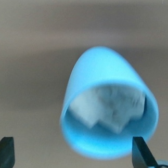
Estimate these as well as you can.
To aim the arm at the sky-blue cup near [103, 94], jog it 2.6 cm right and 3.3 cm up.
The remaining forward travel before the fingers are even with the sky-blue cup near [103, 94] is 2.7 cm.
